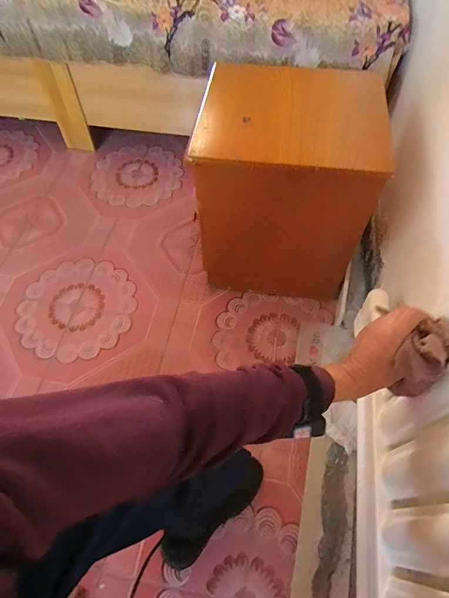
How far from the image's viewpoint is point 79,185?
4.742 feet

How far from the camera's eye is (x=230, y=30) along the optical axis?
1059 mm

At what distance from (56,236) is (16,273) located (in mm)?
181

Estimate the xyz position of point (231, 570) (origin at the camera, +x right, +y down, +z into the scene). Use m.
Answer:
(0.016, 0.583, 0.799)

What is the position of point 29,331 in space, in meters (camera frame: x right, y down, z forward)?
(-0.574, 0.094, 1.095)

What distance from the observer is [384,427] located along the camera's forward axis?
638 millimetres

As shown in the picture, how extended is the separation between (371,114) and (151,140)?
944 mm

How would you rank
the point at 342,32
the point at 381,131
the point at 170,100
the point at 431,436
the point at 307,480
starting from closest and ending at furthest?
1. the point at 431,436
2. the point at 381,131
3. the point at 307,480
4. the point at 342,32
5. the point at 170,100

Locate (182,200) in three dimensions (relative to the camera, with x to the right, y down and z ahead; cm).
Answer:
(-15.7, -36.7, 138.5)

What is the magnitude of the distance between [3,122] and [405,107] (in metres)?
1.52

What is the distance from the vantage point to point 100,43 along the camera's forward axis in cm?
118.6

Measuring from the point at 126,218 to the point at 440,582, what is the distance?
1.30m

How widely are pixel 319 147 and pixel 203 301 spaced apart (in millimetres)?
571

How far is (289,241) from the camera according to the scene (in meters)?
1.01

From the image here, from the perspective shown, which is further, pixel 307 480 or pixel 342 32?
pixel 342 32

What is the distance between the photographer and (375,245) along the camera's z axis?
111.4 cm

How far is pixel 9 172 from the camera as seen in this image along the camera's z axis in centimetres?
147.6

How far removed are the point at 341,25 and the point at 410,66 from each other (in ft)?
0.74

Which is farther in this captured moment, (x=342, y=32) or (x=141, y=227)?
(x=141, y=227)

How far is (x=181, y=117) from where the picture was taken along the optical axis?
54.82 inches

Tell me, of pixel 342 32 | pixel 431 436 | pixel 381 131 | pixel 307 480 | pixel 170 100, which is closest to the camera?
pixel 431 436

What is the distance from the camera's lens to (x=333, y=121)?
0.81 m

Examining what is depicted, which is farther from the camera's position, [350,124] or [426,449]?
[350,124]
